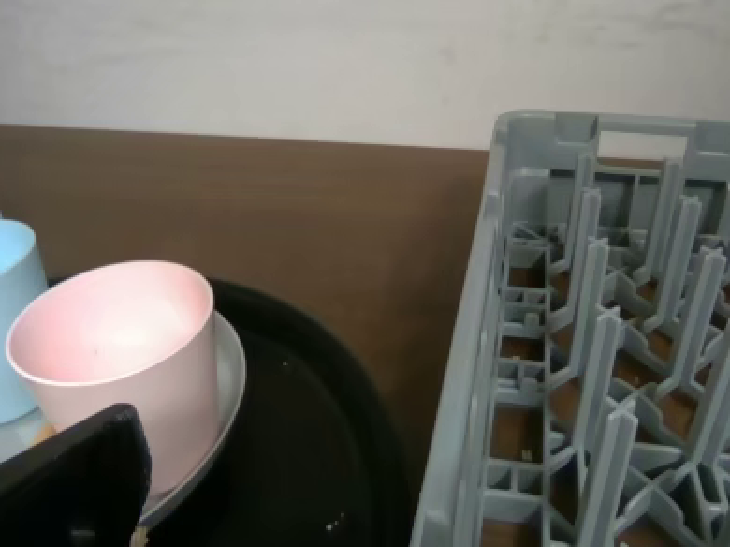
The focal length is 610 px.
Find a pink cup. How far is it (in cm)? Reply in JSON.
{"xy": [111, 338], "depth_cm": 27.5}
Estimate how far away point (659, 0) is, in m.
0.54
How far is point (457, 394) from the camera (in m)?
0.19
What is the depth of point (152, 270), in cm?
27.2
